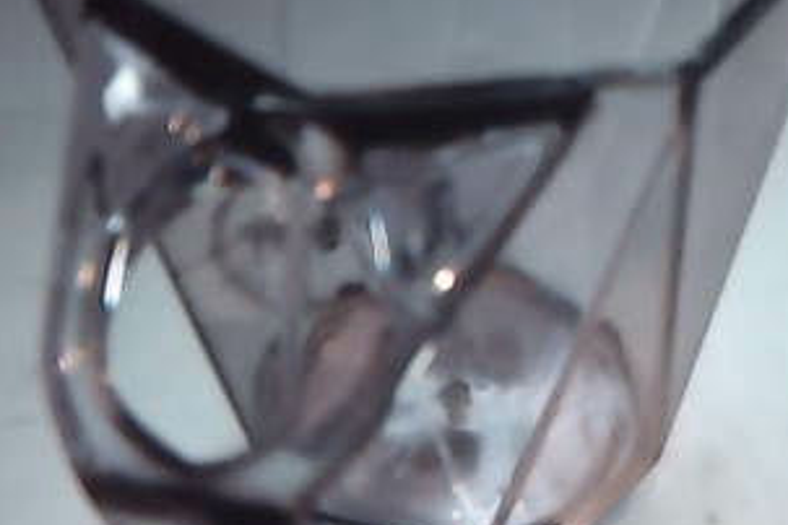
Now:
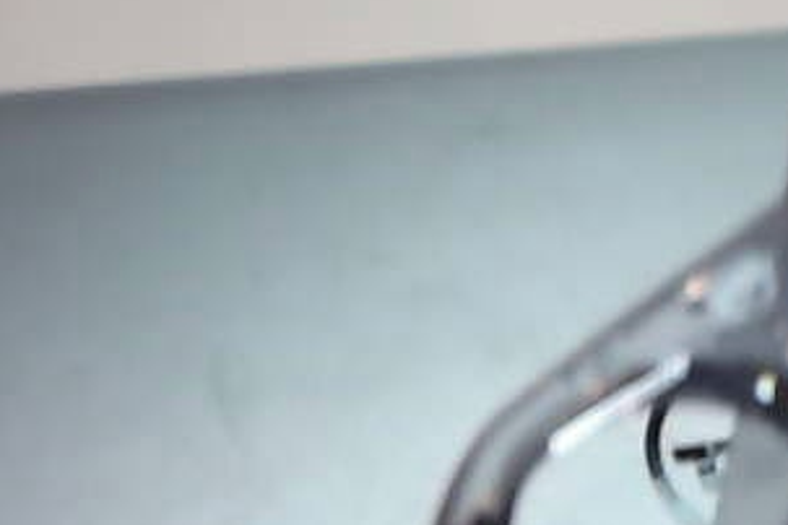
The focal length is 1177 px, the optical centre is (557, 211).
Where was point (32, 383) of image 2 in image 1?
out of view
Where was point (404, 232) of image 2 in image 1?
out of view
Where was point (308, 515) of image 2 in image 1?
out of view
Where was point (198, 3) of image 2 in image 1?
out of view
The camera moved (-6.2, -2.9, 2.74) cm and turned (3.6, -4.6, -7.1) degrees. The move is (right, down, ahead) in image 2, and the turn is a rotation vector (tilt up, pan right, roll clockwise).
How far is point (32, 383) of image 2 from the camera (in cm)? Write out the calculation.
In image 1: out of view, so can't triangulate
Estimated depth: about 19.3 cm
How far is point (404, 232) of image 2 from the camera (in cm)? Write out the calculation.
In image 1: out of view, so can't triangulate
Estimated depth: about 22.4 cm
